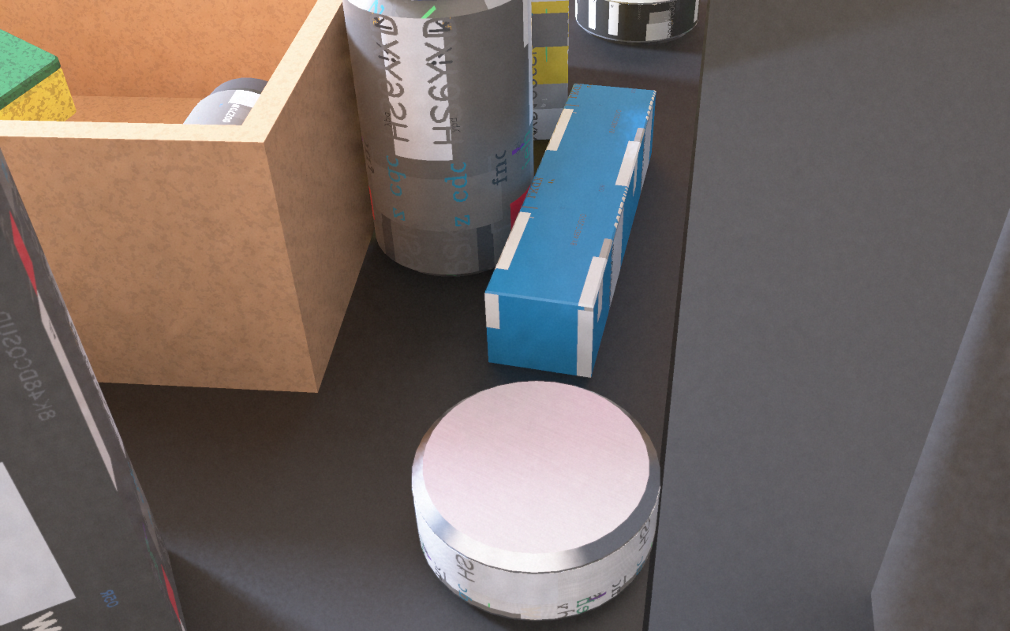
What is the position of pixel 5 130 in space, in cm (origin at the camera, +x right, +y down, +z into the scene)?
(-17.7, -6.5, 34.7)

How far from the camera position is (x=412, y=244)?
455mm

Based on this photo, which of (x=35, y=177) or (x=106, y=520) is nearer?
(x=106, y=520)

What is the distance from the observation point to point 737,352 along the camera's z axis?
144.5cm

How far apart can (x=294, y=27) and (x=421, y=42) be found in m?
0.217

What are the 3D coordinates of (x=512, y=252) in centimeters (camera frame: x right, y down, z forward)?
(0.3, -2.7, 41.7)

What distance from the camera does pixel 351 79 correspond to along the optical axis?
17.57 inches

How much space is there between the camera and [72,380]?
0.239 m

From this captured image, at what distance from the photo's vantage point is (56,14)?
23.03 inches

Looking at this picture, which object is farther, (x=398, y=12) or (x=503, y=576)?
(x=398, y=12)

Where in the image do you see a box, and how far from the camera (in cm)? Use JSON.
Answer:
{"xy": [571, 234], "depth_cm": 42.5}

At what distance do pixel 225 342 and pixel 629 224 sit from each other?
201 mm

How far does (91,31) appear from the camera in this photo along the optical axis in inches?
23.22

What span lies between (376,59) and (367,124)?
3.7 cm

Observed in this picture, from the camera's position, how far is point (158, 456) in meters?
0.388

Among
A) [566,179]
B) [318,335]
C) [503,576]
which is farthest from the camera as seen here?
[566,179]

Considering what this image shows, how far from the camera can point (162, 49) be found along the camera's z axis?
23.34 inches

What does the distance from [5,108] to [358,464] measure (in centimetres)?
24.3
